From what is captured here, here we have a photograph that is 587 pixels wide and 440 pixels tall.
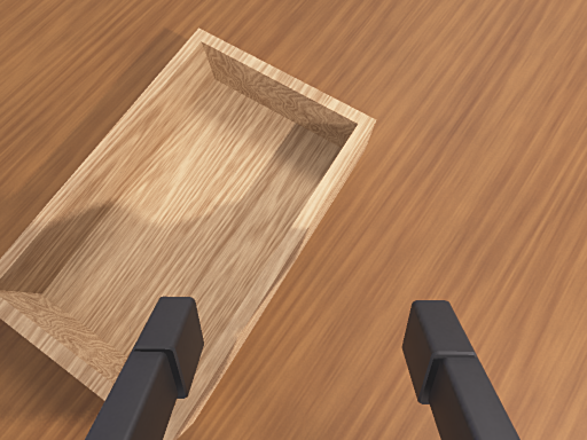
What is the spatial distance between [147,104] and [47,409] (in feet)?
0.476

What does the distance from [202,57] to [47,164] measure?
103mm

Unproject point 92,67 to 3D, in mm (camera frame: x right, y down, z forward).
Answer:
(-120, -91, 201)

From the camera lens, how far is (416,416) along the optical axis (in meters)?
0.147

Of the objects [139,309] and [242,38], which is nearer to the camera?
[139,309]

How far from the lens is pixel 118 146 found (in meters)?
0.155

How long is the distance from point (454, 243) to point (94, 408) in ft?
0.606

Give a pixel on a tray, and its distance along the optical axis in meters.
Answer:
(182, 215), 0.171 meters

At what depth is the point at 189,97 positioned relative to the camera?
182mm

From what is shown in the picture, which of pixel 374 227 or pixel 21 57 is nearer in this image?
pixel 374 227

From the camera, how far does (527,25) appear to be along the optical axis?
203mm

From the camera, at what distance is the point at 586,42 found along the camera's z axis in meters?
0.198

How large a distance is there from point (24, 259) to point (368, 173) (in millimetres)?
163

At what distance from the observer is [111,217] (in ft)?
0.565

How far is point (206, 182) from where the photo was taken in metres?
0.176

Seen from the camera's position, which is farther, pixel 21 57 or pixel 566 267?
pixel 21 57

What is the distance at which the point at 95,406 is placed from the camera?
0.151 m

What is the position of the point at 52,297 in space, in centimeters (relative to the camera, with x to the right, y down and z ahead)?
(-11.6, 3.7, 16.2)
